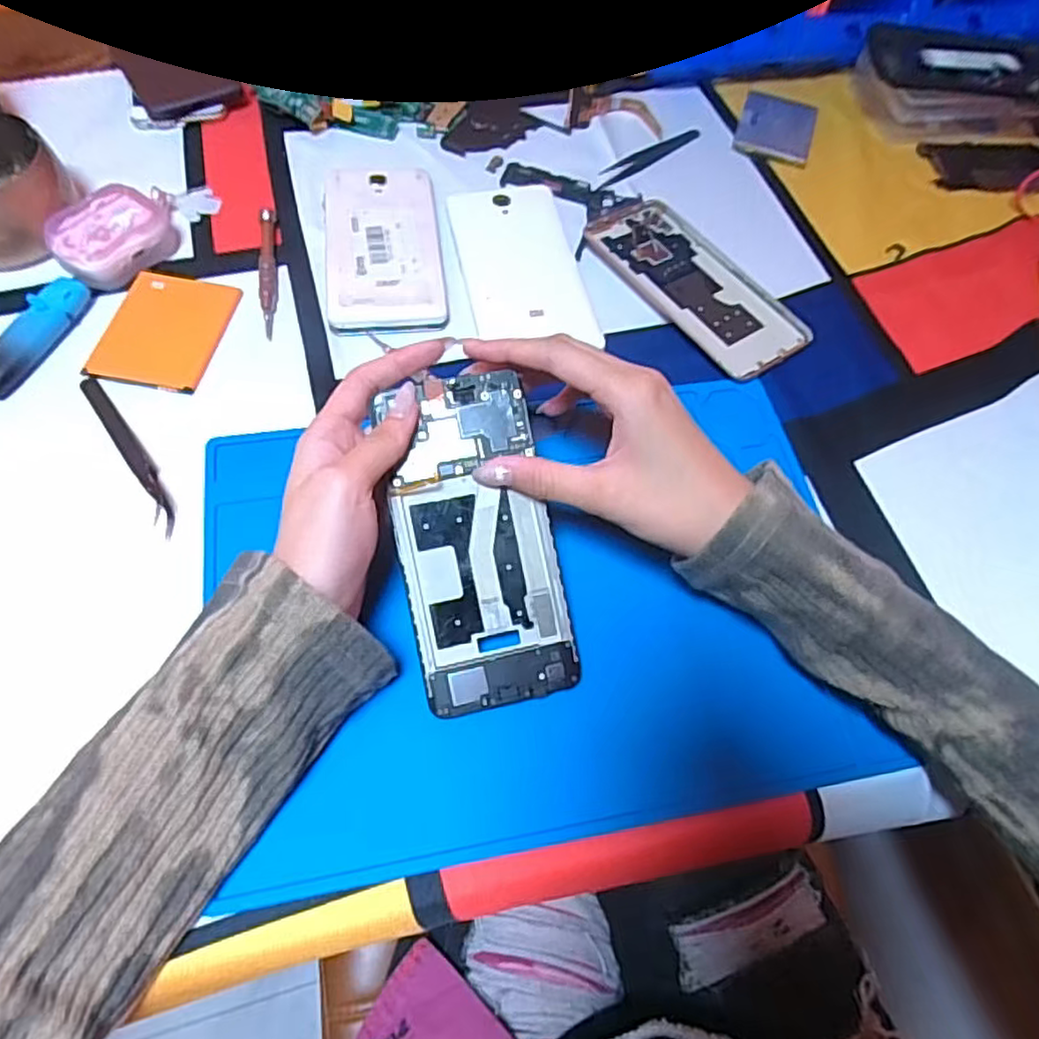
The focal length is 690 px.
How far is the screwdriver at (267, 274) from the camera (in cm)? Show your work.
Opposite edges: (268, 209), (267, 339)
Physical span across the line of sight ≈ 8.1 cm
Span in pixels = √((268 - 267)² + (339 - 209)²) = 130 px
Distance = focal length × physical span / span in pixels = 690 × 8.1 / 130 = 43.0 cm
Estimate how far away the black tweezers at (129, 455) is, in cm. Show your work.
Opposite edges: (86, 375), (173, 529)
Physical span across the line of sight ≈ 9.3 cm
Span in pixels = √((173 - 86)² + (529 - 375)²) = 177 px
Distance = focal length × physical span / span in pixels = 690 × 9.3 / 177 = 36.3 cm
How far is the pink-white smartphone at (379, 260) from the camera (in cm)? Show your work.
Opposite edges: (385, 171), (385, 331)
Physical span across the line of sight ≈ 10.3 cm
Span in pixels = 331 - 171 = 160 px
Distance = focal length × physical span / span in pixels = 690 × 10.3 / 160 = 44.4 cm
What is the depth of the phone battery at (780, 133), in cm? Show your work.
Opposite edges: (738, 119), (813, 138)
Physical span across the line of sight ≈ 6.0 cm
Span in pixels = √((813 - 738)² + (138 - 119)²) = 77 px
Distance = focal length × physical span / span in pixels = 690 × 6.0 / 77 = 53.8 cm
